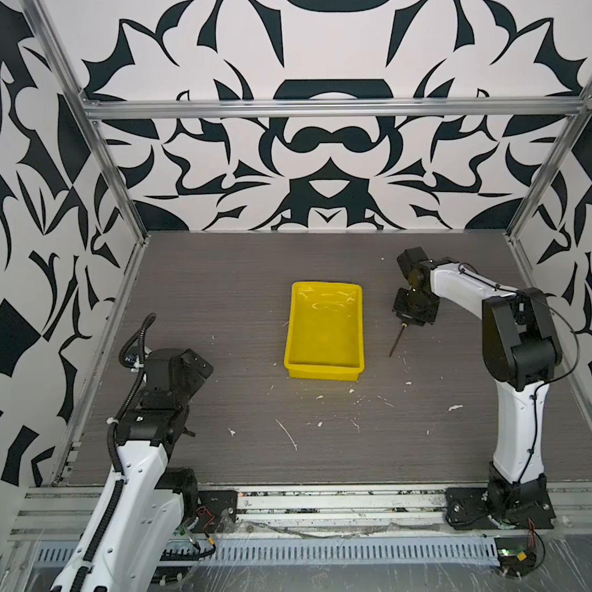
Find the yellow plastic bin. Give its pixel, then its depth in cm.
(323, 341), 99.2 cm
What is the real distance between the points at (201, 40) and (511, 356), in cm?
85.9
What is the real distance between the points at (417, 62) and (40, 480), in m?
1.22
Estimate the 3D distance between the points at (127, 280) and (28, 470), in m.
0.55
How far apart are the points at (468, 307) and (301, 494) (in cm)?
49.0
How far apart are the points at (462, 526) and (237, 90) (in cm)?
103.4
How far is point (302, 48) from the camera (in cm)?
87.0
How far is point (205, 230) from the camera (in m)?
1.27
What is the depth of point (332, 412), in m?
0.88
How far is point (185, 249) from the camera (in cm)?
126.5
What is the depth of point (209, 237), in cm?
126.6
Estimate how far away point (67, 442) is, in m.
0.88
